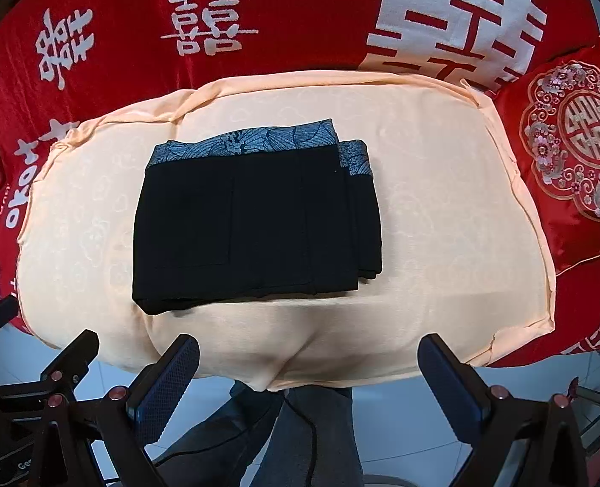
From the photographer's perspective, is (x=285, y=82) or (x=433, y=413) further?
(x=433, y=413)

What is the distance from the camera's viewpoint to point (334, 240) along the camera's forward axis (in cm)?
25.5

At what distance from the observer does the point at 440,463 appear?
65.1 centimetres

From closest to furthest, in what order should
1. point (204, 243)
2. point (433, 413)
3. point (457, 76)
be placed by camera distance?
point (204, 243), point (457, 76), point (433, 413)

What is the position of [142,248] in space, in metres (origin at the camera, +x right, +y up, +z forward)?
(-0.190, -0.004, 0.275)

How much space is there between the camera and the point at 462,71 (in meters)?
0.35

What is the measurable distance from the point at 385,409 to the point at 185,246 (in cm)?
82.7

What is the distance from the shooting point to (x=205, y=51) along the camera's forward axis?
343mm

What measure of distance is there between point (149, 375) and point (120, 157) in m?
0.49

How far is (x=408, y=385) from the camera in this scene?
0.74 m

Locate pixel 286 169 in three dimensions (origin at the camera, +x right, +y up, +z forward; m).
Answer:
(-0.014, 0.080, 0.274)

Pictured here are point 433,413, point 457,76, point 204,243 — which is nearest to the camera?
point 204,243

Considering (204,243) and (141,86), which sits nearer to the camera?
(204,243)

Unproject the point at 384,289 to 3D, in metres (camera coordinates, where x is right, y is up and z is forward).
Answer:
(0.104, -0.057, 0.307)

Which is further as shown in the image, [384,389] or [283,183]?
[384,389]

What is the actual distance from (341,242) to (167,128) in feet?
1.36

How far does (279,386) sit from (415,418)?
716 millimetres

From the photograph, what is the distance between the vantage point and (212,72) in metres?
0.39

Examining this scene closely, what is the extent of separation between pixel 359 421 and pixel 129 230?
2.805 ft

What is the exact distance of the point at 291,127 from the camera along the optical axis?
28.2 centimetres

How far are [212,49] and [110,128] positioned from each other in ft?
0.93

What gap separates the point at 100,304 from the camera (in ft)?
1.10

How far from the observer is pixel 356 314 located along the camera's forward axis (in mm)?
308
